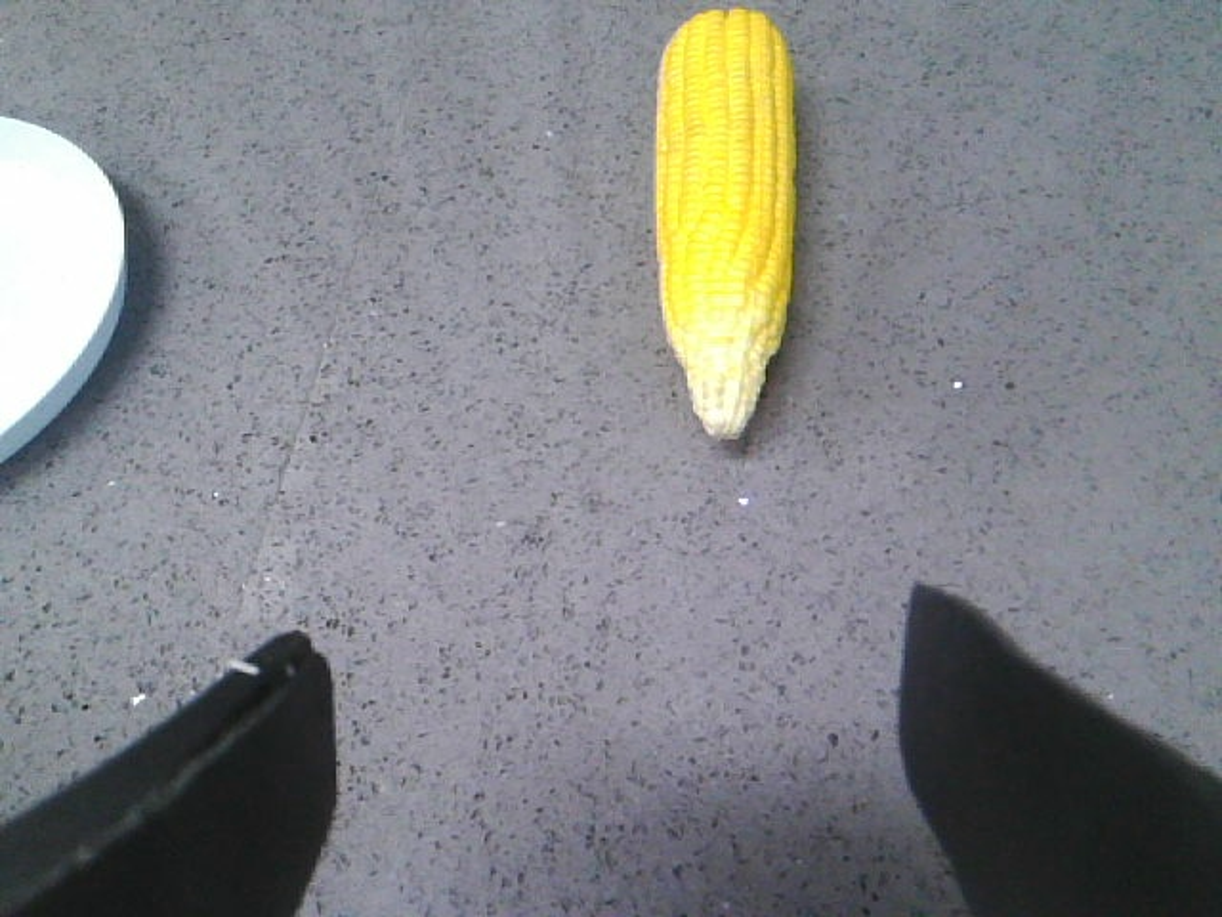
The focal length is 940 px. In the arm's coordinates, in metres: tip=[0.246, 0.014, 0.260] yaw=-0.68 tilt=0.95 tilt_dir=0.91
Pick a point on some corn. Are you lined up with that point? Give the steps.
Corn: at (728, 213)
Going straight down, the gripper lands at: (648, 893)
Offset right in the image ≈ 0.034 m
Offset up in the image ≈ 0.191 m
Image right, in the arm's axes = (cos(yaw), sin(yaw)) = (cos(-0.68), sin(-0.68)) = (0.778, -0.629)
Image up, in the arm's axes = (-sin(yaw), cos(yaw)) = (0.629, 0.778)
Move = offset right × image right + offset up × image up = 0.034 × (0.778, -0.629) + 0.191 × (0.629, 0.778) = (0.147, 0.127) m
Target = tip + move = (0.246, 0.014) + (0.147, 0.127) = (0.393, 0.141) m
Distance to move = √(0.147² + 0.127²) = 0.194 m
Lined up (within 0.02 m)? 0.194 ≥ 0.02, so no
